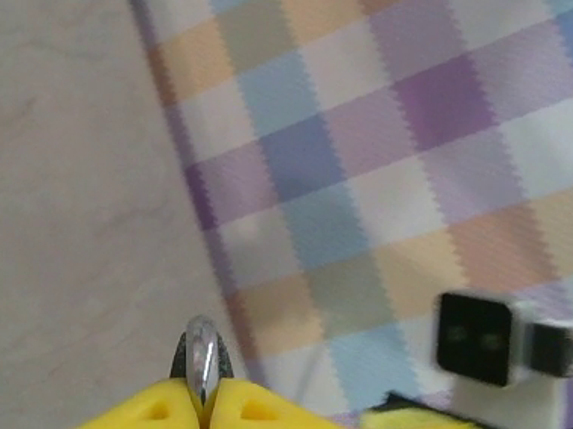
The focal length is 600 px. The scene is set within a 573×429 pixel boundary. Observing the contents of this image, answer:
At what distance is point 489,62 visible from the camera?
688mm

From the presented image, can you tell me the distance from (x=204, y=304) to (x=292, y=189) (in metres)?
0.20

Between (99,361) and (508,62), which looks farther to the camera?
(508,62)

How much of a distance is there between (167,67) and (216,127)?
4.49 inches

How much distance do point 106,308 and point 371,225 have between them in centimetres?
36.1

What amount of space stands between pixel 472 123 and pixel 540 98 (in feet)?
0.23

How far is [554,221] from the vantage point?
0.68 metres

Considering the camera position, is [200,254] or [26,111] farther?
[200,254]

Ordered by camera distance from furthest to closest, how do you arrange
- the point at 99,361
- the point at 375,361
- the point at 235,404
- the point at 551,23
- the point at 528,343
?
the point at 375,361, the point at 551,23, the point at 99,361, the point at 528,343, the point at 235,404

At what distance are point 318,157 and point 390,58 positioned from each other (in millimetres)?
144

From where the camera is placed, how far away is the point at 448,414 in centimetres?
29.0

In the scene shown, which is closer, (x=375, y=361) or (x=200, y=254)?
(x=200, y=254)

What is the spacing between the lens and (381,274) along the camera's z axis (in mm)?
725

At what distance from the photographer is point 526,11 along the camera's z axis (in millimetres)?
675

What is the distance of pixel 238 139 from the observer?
0.77m

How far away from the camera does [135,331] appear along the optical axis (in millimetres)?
496

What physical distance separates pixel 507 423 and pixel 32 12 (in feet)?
1.57

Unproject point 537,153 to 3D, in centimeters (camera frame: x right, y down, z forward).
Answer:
(26.6, -6.6, 67.7)

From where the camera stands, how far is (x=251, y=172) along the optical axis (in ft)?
2.51

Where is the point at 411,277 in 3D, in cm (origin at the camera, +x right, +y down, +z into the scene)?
(14.2, 7.2, 71.6)

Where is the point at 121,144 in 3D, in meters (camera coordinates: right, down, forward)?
(-0.166, -0.071, 0.580)

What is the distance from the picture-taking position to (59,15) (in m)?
0.54

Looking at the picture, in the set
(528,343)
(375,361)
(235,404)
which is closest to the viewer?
(235,404)
